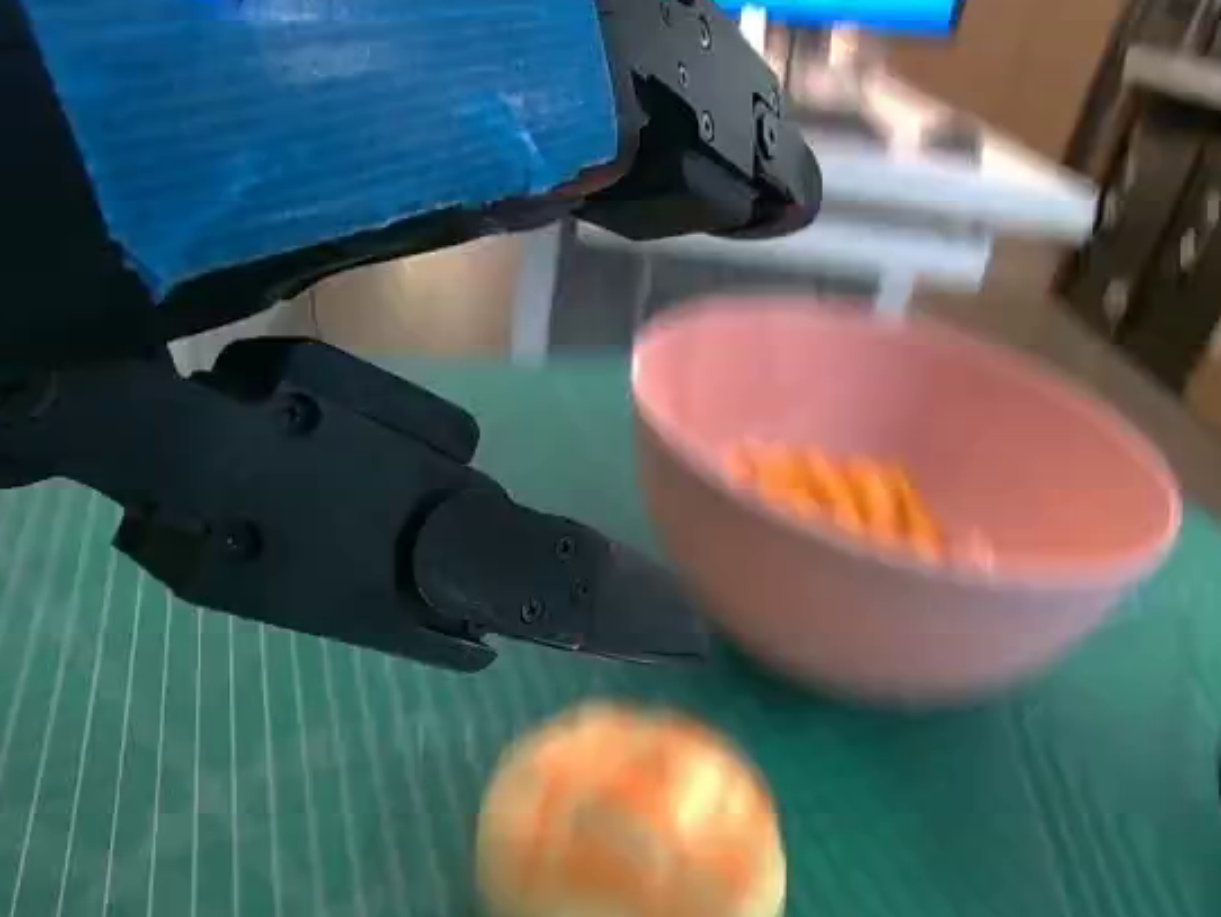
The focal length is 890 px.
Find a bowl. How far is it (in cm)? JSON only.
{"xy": [913, 598], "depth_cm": 24.5}
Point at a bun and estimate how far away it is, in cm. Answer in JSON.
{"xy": [631, 834], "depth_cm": 19.5}
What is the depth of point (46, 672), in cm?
26.5
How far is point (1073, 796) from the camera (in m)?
0.298
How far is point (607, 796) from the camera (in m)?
0.202
